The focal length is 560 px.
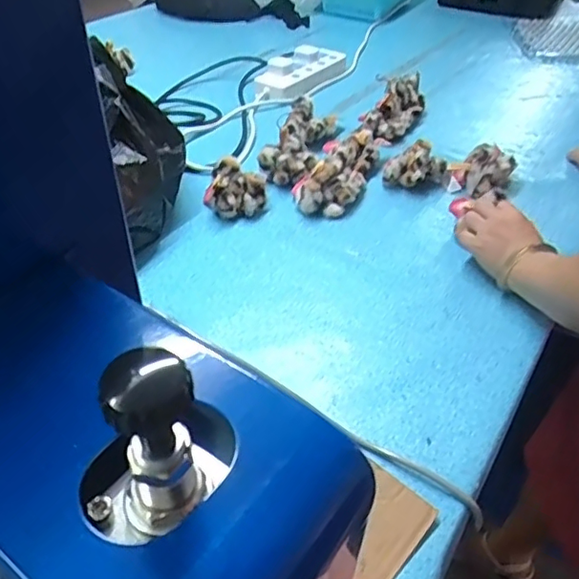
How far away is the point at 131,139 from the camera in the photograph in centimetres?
65.4

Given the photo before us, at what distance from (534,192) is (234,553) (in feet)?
2.76

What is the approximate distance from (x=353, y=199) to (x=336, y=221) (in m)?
0.05

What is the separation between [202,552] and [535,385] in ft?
2.70

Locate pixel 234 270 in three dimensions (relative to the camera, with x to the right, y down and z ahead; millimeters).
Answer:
(-67, -23, 682)

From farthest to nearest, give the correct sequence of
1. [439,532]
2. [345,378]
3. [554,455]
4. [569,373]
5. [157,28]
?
[157,28] → [554,455] → [569,373] → [345,378] → [439,532]

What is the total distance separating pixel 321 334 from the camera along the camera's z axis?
597mm

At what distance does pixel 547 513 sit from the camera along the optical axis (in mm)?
1005

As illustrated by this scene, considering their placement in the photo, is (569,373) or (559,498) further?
(559,498)

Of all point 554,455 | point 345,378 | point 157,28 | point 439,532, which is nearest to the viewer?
point 439,532

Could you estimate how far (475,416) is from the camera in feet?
1.70

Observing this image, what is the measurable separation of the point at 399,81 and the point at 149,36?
94.2 cm

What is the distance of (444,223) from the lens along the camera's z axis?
0.73 meters

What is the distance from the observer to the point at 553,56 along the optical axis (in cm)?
142.7

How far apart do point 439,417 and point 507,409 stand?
0.222 ft

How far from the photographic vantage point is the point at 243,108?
105.1 cm

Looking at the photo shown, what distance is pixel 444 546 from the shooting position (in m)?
0.43

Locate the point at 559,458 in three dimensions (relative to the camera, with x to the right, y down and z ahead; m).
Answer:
(0.448, 0.280, 0.931)

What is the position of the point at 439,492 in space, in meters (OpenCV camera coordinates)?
(0.122, 0.166, 0.457)

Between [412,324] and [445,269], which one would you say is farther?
[445,269]

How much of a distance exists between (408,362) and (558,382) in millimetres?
377

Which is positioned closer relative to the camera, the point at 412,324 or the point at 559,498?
the point at 412,324

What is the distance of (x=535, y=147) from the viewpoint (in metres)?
0.98
